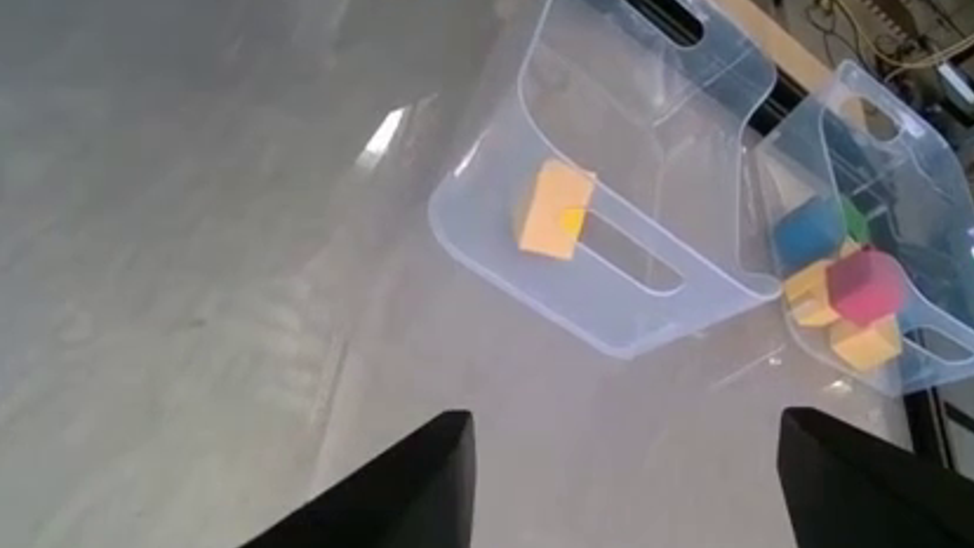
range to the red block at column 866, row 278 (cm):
42.5
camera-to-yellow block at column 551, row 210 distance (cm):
29.4
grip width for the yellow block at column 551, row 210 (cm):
2.5
